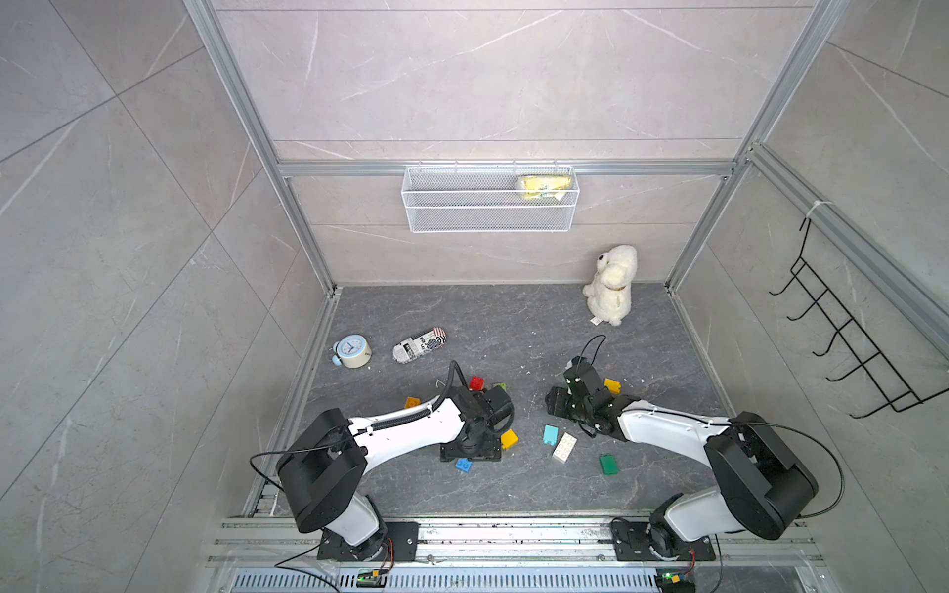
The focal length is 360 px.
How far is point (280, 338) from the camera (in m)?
1.009
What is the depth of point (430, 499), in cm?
80.9
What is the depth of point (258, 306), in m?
0.905
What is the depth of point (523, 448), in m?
0.878
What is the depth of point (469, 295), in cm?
121.1
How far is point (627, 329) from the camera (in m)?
1.112
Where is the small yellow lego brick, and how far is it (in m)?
(614, 386), 0.978 m
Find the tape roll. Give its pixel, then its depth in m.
(353, 352), 1.010 m
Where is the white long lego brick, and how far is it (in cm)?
(562, 451), 85.5 cm
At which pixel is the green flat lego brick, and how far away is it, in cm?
(608, 463), 84.4 cm
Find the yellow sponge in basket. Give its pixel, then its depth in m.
(538, 186), 0.864 m
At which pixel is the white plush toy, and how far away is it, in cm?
(609, 294), 106.6 cm
